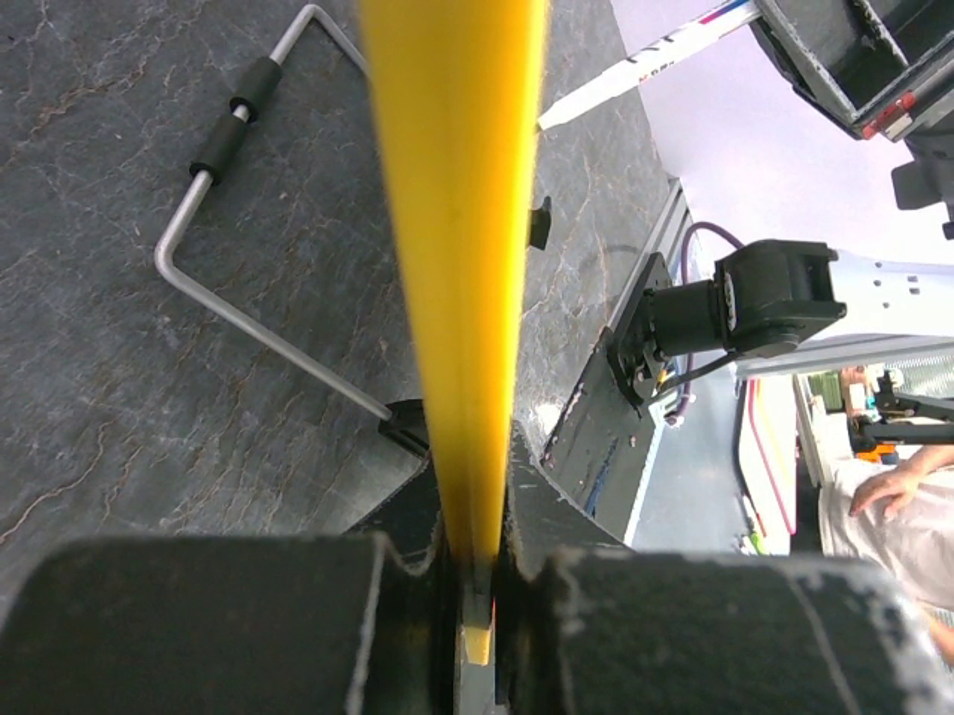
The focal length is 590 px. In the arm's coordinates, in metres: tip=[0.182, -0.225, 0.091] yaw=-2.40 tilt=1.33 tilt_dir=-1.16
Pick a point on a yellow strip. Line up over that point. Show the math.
Yellow strip: at (455, 63)
Going straight down, the gripper lands at: (269, 463)
Error right in the image ≈ -0.096 m, ignoring height (the point only appears right of the landing spot because of the viewpoint)
Error up in the image ≈ 0.002 m
Image right, in the arm's axes = (cos(yaw), sin(yaw)) = (cos(-2.40), sin(-2.40)) = (-0.737, -0.675)
Image up, in the arm's axes = (-sin(yaw), cos(yaw)) = (0.675, -0.737)
Move = error right * image right + error up * image up = -0.096 * (-0.737, -0.675) + 0.002 * (0.675, -0.737) = (0.072, 0.063) m
New position = tip + move = (0.182, -0.225) + (0.072, 0.063) = (0.254, -0.162) m
Length of the move = sqrt(0.072^2 + 0.063^2) = 0.096 m
Lined up before the move (within 0.02 m)? 0.096 >= 0.02, so no
